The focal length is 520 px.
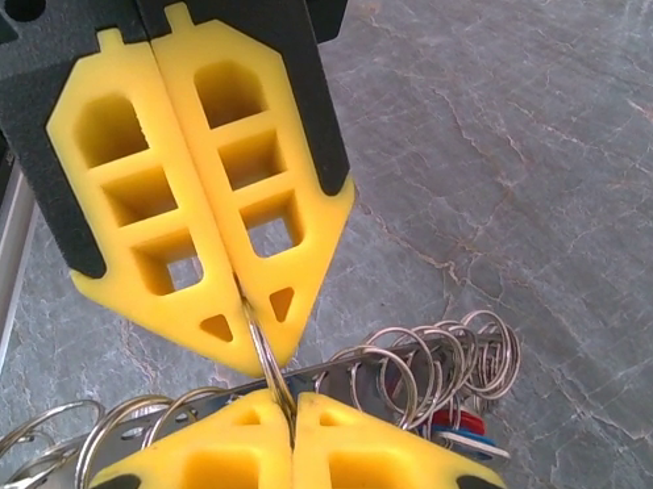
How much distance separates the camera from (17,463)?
0.767 feet

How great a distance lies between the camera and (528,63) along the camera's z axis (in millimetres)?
360

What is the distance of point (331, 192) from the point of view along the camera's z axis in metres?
0.093

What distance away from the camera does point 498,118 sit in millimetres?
330

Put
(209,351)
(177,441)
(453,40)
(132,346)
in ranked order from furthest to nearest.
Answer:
1. (453,40)
2. (132,346)
3. (209,351)
4. (177,441)

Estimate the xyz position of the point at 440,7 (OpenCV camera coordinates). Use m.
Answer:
(0.094, -0.196, 0.422)

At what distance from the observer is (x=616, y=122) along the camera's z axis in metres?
0.314

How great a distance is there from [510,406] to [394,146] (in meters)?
0.171

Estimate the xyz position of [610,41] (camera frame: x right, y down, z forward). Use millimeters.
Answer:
(198, -142, 363)

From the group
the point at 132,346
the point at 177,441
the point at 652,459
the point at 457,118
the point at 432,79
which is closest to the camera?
the point at 177,441

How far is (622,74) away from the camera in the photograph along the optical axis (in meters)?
0.340

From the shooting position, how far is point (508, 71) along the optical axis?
0.357 metres

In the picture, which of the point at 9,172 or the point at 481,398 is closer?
the point at 481,398

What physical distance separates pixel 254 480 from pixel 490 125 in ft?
0.981

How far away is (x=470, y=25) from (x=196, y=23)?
0.368 metres

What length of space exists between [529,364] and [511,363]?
0.016m

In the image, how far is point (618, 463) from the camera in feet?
0.670

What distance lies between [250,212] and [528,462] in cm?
17.3

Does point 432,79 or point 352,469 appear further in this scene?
point 432,79

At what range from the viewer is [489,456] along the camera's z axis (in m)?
0.205

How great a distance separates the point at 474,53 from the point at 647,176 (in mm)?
152

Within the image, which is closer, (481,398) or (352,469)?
(352,469)

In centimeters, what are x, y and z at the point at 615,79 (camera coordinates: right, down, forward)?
(18.7, -10.7, 33.8)
